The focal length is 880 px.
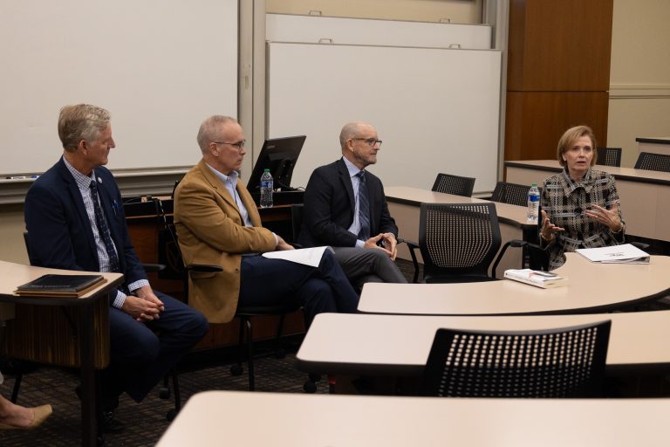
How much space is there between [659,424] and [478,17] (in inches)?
306

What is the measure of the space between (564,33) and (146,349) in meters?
6.92

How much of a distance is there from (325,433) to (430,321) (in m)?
1.10

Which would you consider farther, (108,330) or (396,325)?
(108,330)

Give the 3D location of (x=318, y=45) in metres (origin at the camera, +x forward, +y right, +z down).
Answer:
(7.86, -0.14, -1.59)

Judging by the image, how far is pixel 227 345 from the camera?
15.5ft

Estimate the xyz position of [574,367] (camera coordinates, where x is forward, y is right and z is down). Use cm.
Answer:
(244, 67, 40)

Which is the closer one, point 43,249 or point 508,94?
point 43,249

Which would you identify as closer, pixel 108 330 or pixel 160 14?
pixel 108 330

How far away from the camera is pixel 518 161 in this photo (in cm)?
876

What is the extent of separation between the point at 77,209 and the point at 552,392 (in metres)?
2.15

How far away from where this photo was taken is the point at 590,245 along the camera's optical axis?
15.8ft

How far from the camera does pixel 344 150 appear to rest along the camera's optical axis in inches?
197

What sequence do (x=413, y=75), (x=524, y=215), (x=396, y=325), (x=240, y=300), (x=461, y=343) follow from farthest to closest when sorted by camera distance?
1. (x=413, y=75)
2. (x=524, y=215)
3. (x=240, y=300)
4. (x=396, y=325)
5. (x=461, y=343)

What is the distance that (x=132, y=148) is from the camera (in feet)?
22.2

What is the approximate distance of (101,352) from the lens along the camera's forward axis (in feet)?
11.3

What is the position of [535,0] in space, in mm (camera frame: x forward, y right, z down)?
(8930, 2041, -2272)

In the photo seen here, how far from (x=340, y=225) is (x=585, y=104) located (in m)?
5.53

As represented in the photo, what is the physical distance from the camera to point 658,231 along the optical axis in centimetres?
664

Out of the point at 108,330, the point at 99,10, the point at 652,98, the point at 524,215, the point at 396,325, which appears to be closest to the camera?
the point at 396,325

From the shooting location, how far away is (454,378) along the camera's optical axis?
93.8 inches

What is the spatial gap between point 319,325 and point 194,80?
4.52 m

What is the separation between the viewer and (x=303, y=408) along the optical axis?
2.02 metres
